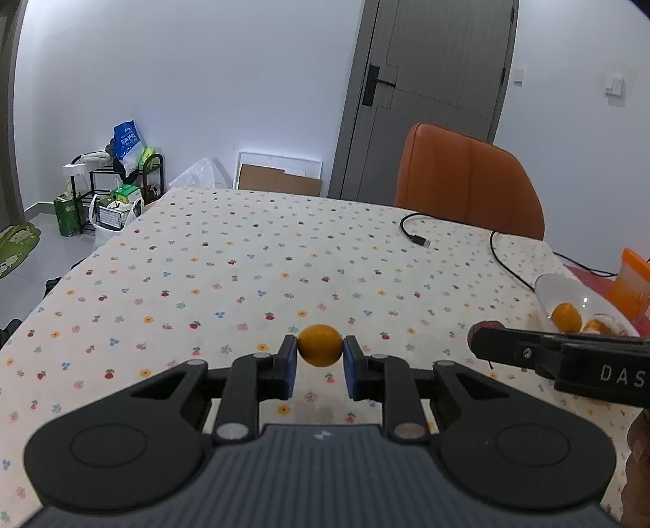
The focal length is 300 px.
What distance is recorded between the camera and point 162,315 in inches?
7.96

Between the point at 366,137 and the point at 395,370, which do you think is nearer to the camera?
the point at 395,370

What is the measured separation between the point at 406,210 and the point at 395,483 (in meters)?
0.469

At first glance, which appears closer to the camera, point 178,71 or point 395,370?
point 395,370

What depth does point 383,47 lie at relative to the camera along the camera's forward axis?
1.218 m

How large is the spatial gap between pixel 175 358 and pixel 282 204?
11.44 inches

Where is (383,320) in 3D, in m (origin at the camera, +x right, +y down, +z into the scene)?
(0.049, 0.040, 0.243)

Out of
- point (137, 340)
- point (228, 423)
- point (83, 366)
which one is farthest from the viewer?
point (137, 340)

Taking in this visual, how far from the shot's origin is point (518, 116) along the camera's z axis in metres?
1.196

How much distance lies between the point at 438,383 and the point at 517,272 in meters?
0.370

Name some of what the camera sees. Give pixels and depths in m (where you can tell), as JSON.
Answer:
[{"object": "black cable", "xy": [420, 240]}, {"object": "plate", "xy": [557, 284], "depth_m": 0.290}, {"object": "strawberry", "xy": [495, 325]}, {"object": "orange container", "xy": [634, 284]}, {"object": "flower-print tablecloth", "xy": [264, 263], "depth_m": 0.285}, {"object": "orange chair", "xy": [466, 183], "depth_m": 0.634}]

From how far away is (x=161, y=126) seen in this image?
141.6 centimetres

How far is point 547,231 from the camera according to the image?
1.032 metres

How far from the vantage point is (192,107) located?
4.514 ft

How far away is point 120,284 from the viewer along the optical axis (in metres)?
0.218

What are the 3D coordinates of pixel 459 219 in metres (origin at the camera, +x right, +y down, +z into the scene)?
(0.315, -0.121, 0.645)

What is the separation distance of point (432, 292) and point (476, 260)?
13.2 centimetres

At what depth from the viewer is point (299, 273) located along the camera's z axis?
0.279 meters
